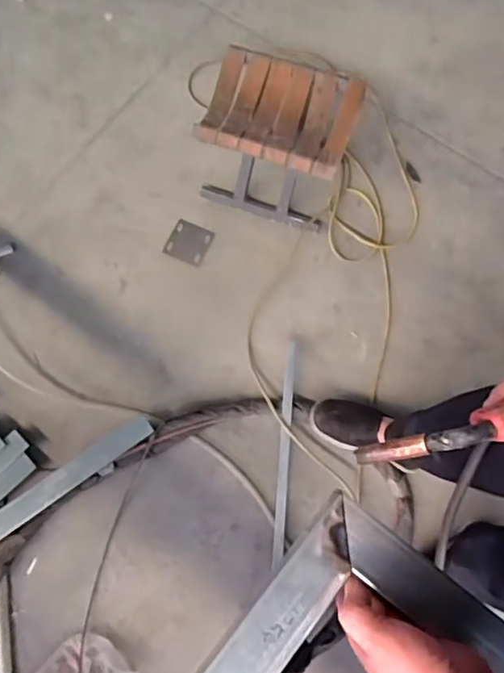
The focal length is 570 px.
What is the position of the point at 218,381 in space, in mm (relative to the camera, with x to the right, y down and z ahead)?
(-78, 105, 1350)

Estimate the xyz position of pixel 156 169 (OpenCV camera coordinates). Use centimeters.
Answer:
(-25.1, -44.0, 149.8)

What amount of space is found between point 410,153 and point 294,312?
564 millimetres

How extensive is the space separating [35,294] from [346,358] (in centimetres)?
78.5

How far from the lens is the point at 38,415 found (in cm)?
134.9

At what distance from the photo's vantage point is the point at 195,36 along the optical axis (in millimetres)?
1743

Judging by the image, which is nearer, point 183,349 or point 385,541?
point 385,541

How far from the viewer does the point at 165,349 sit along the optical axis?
4.523ft

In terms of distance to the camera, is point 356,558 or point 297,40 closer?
point 356,558

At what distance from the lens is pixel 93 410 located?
1.346 metres

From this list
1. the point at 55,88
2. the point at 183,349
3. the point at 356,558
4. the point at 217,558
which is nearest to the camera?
the point at 356,558

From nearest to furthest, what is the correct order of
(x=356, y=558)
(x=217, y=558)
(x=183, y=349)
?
(x=356, y=558)
(x=217, y=558)
(x=183, y=349)

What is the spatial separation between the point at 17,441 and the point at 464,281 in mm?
1142

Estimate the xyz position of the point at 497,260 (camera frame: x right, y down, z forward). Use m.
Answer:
(0.624, -0.194, 1.453)

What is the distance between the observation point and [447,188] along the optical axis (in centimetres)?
151.6

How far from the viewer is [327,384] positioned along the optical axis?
4.370ft

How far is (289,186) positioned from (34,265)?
68.2cm

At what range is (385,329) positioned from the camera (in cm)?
140.4

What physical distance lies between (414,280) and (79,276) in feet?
2.791

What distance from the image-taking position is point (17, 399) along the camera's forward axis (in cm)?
135.6

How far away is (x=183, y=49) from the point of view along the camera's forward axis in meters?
1.747

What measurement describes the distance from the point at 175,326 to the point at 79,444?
1.157 feet
